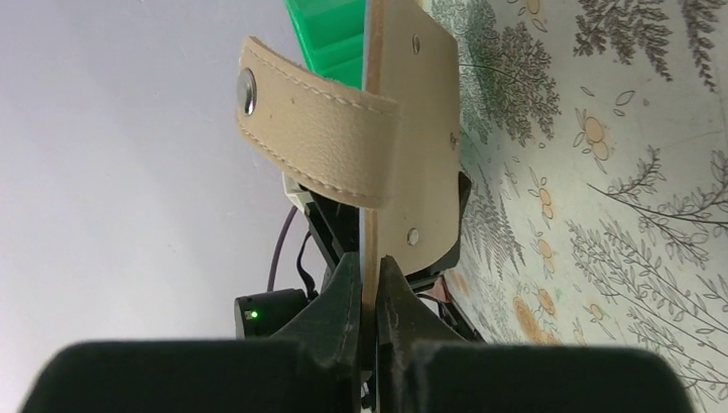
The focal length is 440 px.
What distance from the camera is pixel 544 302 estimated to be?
0.259 m

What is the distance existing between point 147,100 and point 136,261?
27.6 cm

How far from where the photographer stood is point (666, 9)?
0.106 meters

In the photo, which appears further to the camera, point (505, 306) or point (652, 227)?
point (505, 306)

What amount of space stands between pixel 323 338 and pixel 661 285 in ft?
0.428

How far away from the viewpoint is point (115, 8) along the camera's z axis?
0.655m

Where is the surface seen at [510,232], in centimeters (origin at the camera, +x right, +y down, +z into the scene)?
(9.3, 1.7, 27.5)

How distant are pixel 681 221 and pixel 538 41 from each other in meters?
0.083

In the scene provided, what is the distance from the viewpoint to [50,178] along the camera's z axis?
705mm

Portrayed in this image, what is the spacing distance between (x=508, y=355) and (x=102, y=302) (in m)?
0.892

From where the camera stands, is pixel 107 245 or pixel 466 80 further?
pixel 107 245

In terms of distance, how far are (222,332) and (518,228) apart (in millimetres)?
706

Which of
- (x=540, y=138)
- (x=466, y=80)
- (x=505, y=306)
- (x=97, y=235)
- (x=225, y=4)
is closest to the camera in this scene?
(x=540, y=138)

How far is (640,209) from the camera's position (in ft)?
0.471

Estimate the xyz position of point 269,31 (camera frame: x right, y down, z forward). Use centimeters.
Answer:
(-14.9, -27.7, 69.5)

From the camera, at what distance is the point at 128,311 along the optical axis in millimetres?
784

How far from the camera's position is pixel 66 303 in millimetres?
763

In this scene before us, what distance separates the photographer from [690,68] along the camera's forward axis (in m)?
0.106

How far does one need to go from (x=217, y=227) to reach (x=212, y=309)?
159 mm

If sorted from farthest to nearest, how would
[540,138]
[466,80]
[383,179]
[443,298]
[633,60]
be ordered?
[443,298], [466,80], [540,138], [633,60], [383,179]

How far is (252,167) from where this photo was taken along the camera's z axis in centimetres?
75.0

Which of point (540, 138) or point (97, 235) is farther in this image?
point (97, 235)

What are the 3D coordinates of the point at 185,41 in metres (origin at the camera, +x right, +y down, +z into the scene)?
(-0.278, -0.256, 0.682)
